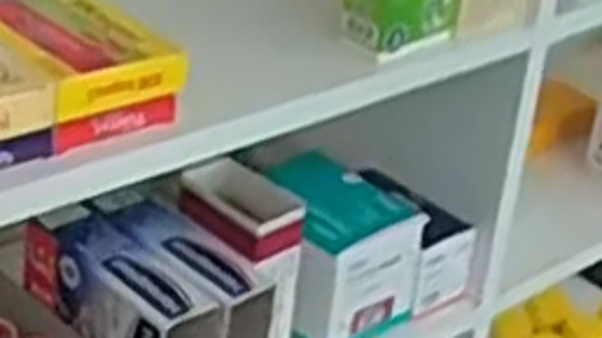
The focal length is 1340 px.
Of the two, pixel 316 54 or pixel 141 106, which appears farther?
pixel 316 54

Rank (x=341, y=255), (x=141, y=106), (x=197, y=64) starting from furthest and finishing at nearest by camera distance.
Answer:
(x=197, y=64), (x=341, y=255), (x=141, y=106)

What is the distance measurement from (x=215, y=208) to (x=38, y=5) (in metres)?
0.18

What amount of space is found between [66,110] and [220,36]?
1.198ft

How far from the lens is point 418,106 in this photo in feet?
3.11

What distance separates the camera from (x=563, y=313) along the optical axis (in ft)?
3.87

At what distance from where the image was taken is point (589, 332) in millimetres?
1146

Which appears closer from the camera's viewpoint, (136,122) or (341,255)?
(136,122)

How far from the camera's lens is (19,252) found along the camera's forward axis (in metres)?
0.84

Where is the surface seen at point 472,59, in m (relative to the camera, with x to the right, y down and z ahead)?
(0.108, -0.069, 0.837)

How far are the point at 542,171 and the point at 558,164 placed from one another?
0.03 meters

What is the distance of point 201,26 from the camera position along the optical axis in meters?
0.97

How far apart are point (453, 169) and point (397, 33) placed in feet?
0.62

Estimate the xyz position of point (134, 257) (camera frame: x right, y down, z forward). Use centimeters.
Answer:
(-9.8, 5.2, 78.7)

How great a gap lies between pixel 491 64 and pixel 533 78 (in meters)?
0.03

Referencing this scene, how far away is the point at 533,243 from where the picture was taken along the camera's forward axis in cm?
126.8

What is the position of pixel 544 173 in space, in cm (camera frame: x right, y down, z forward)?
(22.1, 0.4, 120.4)

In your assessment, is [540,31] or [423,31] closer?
[423,31]

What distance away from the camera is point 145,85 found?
645 millimetres

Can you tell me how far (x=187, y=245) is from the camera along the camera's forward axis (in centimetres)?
80.3

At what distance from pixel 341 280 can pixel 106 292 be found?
16.0 centimetres

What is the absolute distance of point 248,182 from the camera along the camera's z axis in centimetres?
86.0

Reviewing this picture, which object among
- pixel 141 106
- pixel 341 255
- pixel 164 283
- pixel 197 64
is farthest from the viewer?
pixel 197 64
